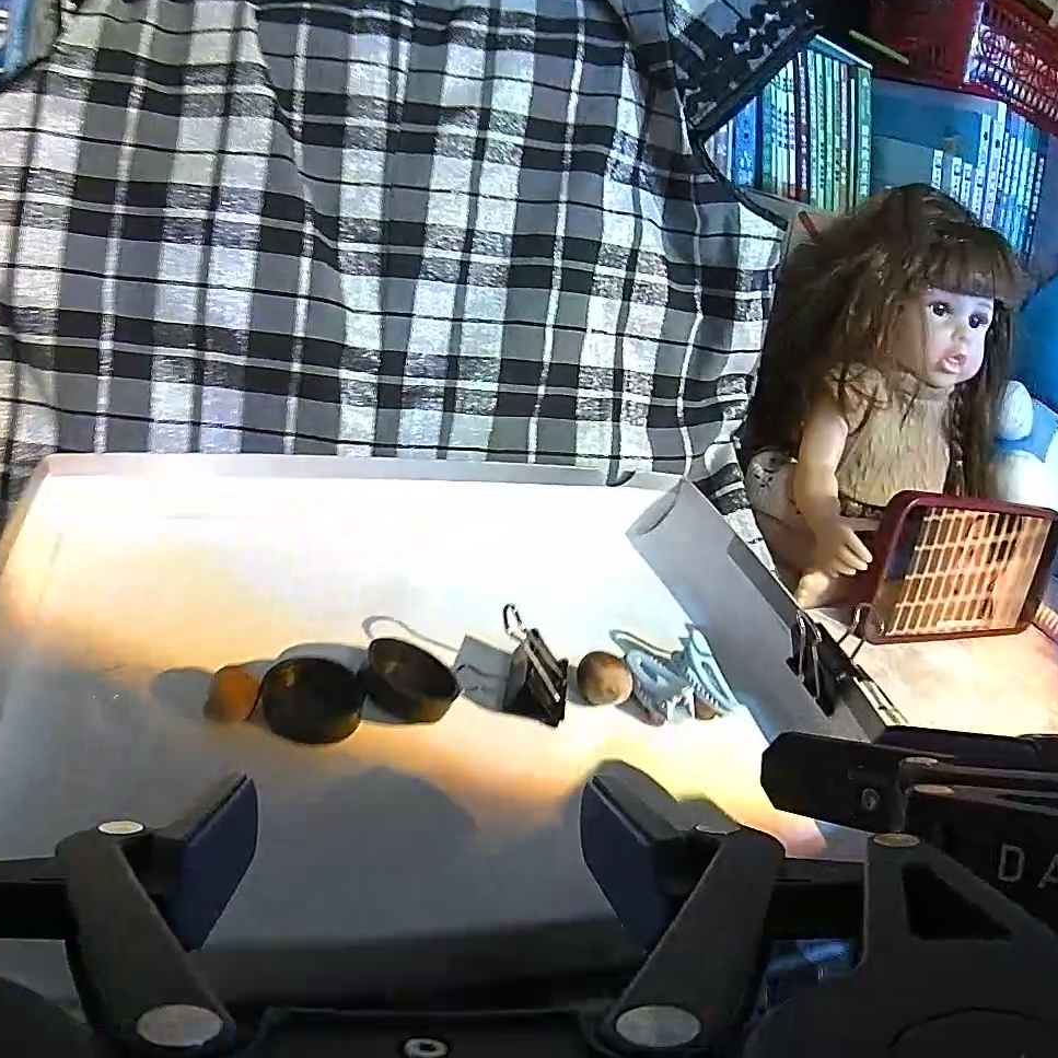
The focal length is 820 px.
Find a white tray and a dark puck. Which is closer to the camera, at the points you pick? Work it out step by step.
White tray: pixel (419, 858), depth ≈ 22.6 cm
Dark puck: pixel (310, 699), depth ≈ 26.0 cm
Comparison: 22.6 < 26.0
Closer: white tray
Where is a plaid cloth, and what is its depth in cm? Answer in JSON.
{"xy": [267, 206], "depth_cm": 31.6}
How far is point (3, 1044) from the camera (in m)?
0.052
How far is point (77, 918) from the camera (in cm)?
7.5
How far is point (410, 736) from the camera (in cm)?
26.5
